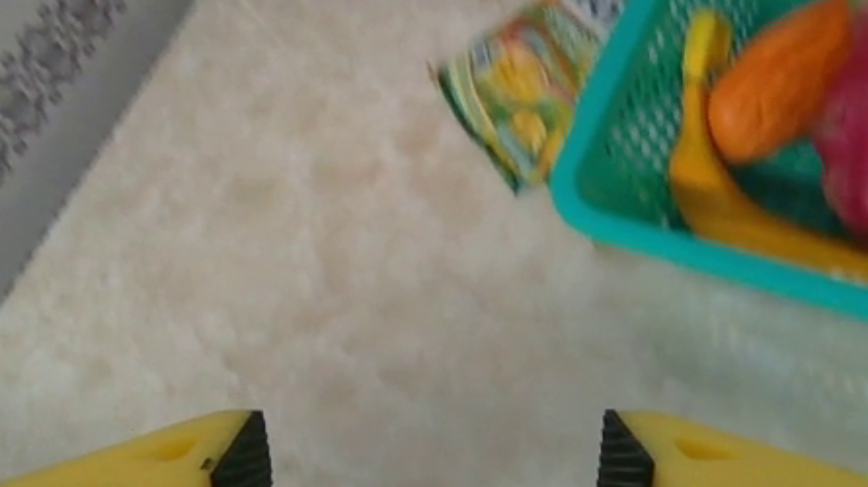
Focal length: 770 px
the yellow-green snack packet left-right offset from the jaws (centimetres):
right by 5.6
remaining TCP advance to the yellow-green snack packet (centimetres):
42.1
